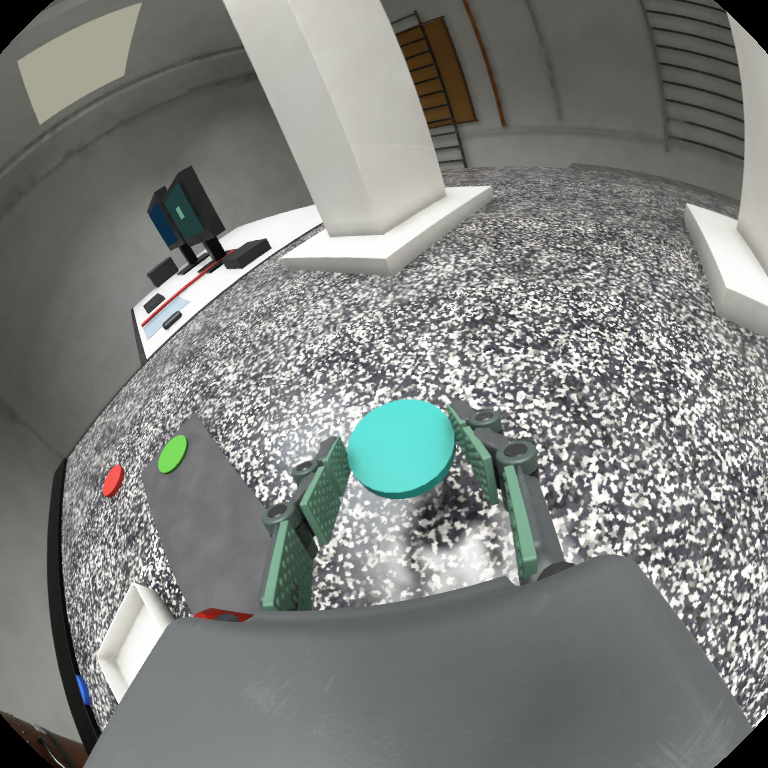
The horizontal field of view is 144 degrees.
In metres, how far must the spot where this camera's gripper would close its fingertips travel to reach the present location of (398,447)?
0.01

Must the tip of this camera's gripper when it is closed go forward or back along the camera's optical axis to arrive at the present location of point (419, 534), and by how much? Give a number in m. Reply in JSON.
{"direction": "forward", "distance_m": 0.057}

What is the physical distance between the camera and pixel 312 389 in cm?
38.3

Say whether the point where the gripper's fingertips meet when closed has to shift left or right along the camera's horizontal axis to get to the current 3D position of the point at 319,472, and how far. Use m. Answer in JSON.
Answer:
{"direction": "left", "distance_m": 0.039}

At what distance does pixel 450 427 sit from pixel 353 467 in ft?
0.21

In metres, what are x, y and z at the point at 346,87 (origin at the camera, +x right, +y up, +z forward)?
(-0.072, 0.568, 0.385)

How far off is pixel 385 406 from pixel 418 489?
65mm

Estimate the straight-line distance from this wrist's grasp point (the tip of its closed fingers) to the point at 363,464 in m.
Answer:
0.03

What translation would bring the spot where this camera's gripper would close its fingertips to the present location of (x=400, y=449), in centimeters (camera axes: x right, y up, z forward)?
(0.2, -0.2, 1.4)

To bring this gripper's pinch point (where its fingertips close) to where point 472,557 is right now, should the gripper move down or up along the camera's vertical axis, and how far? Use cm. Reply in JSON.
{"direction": "down", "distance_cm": 9.2}

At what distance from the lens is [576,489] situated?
201 millimetres

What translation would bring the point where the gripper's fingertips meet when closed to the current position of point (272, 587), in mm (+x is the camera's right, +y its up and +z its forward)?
(-40, -21, -96)

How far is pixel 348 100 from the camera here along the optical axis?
402 millimetres

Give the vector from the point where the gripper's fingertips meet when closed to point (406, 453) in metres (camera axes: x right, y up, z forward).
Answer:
(0.005, -0.003, 0.010)

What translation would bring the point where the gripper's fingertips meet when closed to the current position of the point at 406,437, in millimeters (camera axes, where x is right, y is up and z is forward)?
(6, 5, 18)

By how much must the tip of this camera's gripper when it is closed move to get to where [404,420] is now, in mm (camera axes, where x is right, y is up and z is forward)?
(5, 14, 28)

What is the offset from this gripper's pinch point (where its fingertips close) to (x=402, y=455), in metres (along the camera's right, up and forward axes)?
(0.003, -0.005, 0.010)

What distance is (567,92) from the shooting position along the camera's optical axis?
52.86 inches

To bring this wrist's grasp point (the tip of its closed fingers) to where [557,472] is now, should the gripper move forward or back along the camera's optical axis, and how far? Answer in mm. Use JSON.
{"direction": "forward", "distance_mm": 51}

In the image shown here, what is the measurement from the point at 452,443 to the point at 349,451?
0.211 feet
